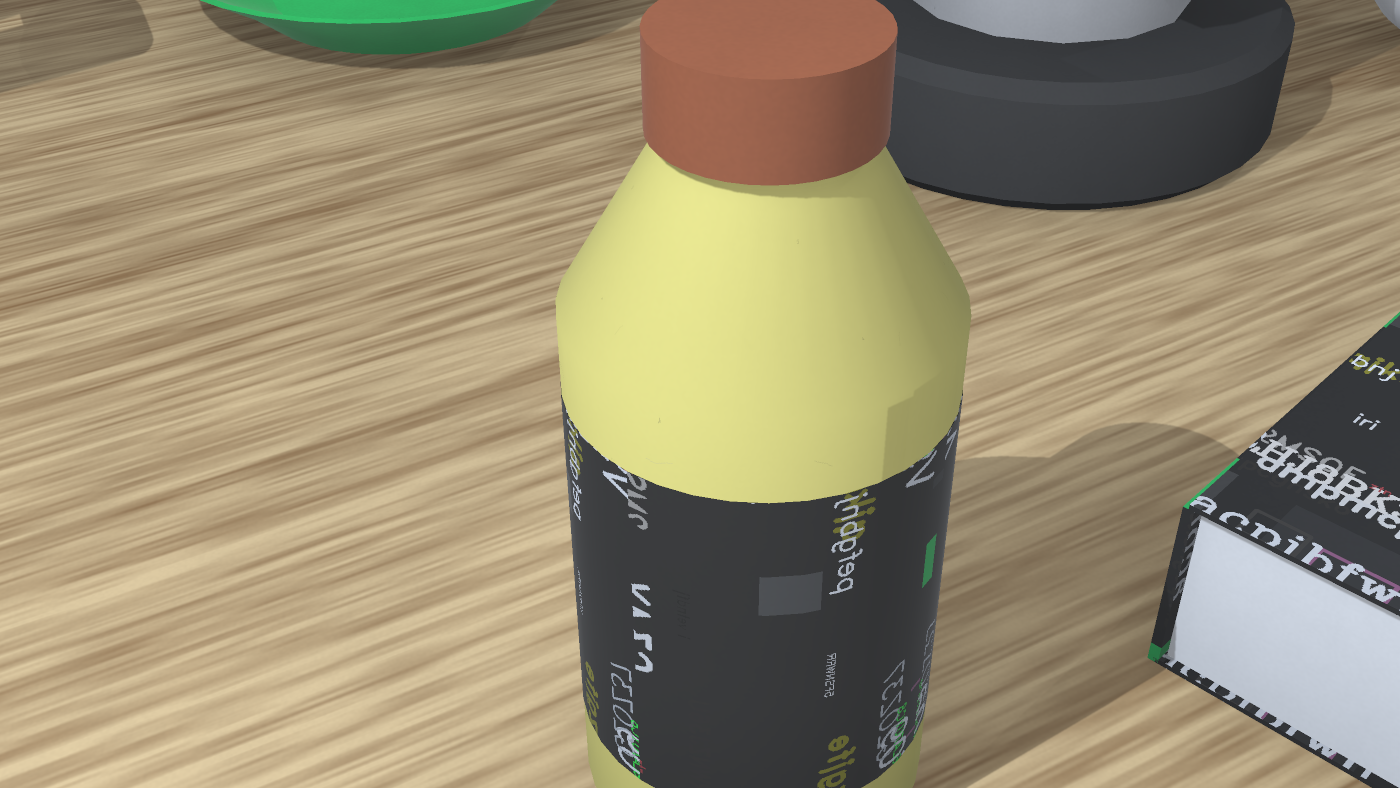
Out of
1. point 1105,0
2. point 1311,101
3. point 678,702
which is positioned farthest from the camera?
point 1311,101

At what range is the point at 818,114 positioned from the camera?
6.73 inches

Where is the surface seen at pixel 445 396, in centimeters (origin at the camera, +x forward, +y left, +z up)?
(32.9, 5.4, -0.1)

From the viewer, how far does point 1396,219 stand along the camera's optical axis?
388 millimetres

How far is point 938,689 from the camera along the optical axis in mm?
261

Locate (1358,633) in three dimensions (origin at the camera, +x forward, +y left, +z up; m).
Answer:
(0.235, -0.100, -0.037)

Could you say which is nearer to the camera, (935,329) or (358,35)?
(935,329)

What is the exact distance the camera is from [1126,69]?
378 millimetres

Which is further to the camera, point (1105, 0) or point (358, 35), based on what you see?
point (358, 35)

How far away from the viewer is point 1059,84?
1.220 ft

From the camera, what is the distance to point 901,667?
21.7cm

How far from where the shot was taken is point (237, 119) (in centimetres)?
43.7

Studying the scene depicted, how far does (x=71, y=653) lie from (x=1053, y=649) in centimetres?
17.1

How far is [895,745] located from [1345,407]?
0.340 ft

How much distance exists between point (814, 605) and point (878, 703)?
0.086 feet

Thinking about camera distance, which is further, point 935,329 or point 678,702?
point 678,702

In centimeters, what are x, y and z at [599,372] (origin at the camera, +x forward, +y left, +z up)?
(18.8, 1.2, 0.3)

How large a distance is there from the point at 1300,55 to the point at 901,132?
155 millimetres

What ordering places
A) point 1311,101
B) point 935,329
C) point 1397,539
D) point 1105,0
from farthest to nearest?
point 1311,101 > point 1105,0 > point 1397,539 > point 935,329

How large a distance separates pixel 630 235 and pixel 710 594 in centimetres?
4.7

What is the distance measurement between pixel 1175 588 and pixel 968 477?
0.059 m

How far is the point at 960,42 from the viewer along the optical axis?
0.391 meters

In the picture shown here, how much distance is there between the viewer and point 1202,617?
0.256 meters
